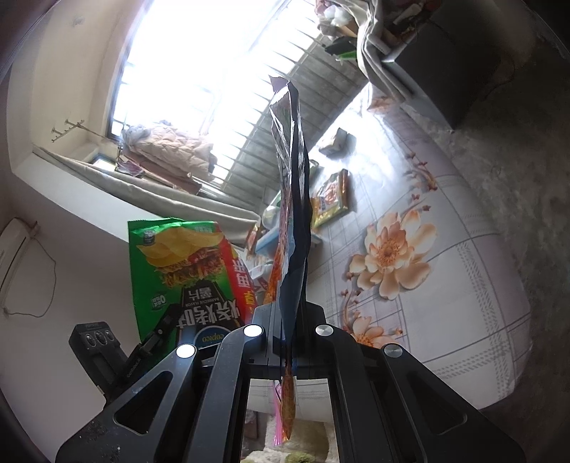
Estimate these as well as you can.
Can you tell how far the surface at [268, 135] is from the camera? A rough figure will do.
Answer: 2.05 metres.
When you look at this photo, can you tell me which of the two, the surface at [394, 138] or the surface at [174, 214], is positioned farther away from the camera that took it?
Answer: The surface at [174, 214].
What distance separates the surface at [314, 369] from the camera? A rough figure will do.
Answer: 0.07 metres.
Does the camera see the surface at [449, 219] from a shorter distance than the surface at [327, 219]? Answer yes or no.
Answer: Yes.
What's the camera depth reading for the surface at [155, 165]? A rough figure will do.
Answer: 1.52 metres.
